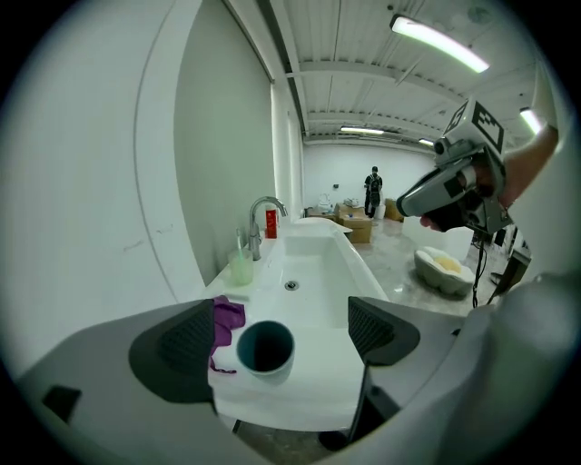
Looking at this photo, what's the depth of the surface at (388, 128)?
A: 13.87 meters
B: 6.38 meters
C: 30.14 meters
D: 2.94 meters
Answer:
D
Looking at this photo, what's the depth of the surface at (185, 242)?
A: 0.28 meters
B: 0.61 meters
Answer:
A
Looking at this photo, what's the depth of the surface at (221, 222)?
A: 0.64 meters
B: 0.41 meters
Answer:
A
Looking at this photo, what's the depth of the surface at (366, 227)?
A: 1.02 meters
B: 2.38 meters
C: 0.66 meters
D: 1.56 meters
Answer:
B
